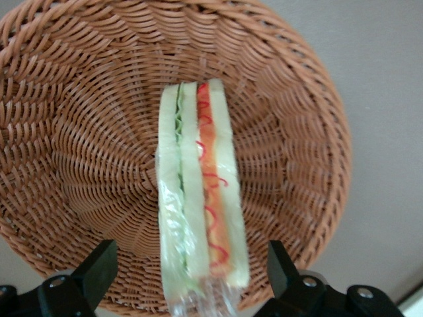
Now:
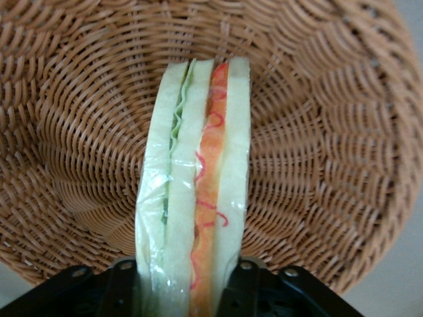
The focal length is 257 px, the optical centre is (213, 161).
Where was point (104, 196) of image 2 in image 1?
[107, 196]
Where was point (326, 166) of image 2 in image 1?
[287, 167]
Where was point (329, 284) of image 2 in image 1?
[293, 262]
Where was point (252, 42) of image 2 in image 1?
[224, 72]
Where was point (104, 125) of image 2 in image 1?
[108, 136]
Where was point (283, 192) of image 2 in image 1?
[254, 189]
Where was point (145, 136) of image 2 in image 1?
[142, 144]
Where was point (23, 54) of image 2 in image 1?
[48, 82]
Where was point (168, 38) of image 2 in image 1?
[160, 69]
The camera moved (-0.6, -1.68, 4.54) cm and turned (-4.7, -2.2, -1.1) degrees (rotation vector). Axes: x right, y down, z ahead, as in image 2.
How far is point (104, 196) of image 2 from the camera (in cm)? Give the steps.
Same point in image 1: (107, 196)
Lens distortion: small
Corrected for the turn = (107, 196) rotated by (4.7, 2.2, 1.1) degrees = (119, 172)
Parallax in y = 172 − 196 = -24 px
Pixels from centre = 172 − 161 = 11 px
Depth = (focal length × move down − pixels from centre × move ahead) / parallax = (257 × (-1.68) − 11 × 4.54) / (-24) = (-431.76 − 49.94) / (-24) = -481.7 / (-24) = 20.1 cm
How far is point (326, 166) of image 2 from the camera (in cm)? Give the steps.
Same point in image 1: (287, 167)
Lens distortion: small
Corrected for the turn = (287, 167) rotated by (4.7, 2.2, 1.1) degrees = (298, 147)
Parallax in x = 298 − 326 = -28 px
Pixels from centre = 298 − 213 = 85 px
Depth = (focal length × move right − pixels from centre × move ahead) / parallax = (257 × (-0.6) − 85 × 4.54) / (-28) = (-154.2 − 385.9) / (-28) = -540.1 / (-28) = 19.3 cm
